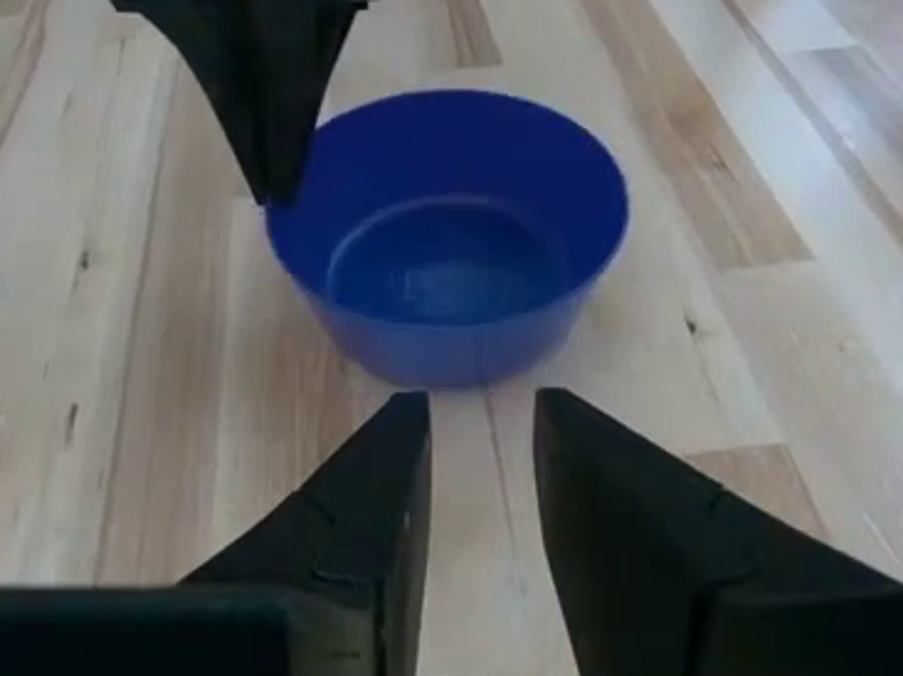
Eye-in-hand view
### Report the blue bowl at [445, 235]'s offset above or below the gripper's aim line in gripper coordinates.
Shift 2.9 cm down.

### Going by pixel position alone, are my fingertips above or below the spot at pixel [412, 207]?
The fingertips appear below the spot at pixel [412, 207] in the picture.

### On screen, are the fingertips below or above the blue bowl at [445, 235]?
In the camera image, the fingertips are below the blue bowl at [445, 235].

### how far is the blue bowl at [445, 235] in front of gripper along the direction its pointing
About 19.9 cm along the axis.

